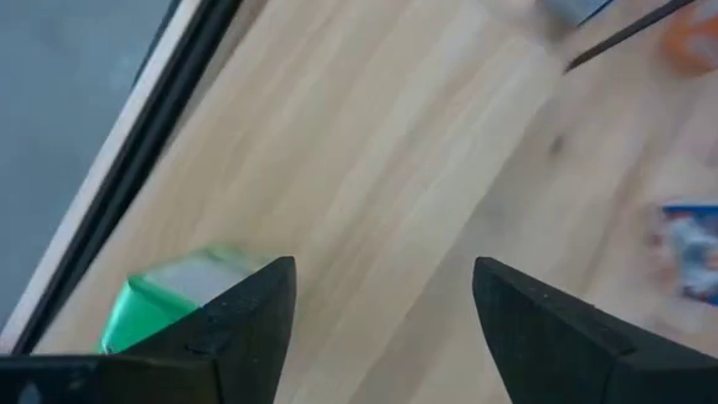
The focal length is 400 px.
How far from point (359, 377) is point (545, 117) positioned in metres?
0.246

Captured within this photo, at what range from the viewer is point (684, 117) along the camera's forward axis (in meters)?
0.332

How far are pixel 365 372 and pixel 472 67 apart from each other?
22.2 cm

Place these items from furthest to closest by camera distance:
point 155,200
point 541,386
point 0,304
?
1. point 0,304
2. point 155,200
3. point 541,386

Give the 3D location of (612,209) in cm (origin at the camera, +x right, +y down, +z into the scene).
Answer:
(20.6, 0.6, 32.8)

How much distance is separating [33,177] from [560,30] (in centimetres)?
127.2

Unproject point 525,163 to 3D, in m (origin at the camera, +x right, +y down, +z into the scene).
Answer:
(0.134, -0.031, 0.324)

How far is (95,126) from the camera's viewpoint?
106.2 centimetres

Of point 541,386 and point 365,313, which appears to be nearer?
point 541,386

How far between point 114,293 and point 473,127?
26.7cm

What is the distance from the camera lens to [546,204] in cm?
32.5

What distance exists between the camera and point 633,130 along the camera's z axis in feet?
1.081

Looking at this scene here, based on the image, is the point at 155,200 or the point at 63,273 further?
the point at 63,273

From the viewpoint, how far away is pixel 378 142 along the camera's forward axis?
273 mm

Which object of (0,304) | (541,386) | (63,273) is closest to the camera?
(541,386)

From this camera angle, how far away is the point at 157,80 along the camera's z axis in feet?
0.952

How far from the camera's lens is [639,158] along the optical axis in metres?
0.330

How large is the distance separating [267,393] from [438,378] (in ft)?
0.886

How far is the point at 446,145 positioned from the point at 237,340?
0.768ft

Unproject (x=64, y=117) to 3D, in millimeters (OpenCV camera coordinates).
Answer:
(-800, -229, 1060)

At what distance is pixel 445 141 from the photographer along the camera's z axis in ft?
0.906

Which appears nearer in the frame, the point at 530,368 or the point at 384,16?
the point at 530,368

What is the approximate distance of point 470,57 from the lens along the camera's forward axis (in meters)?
0.277
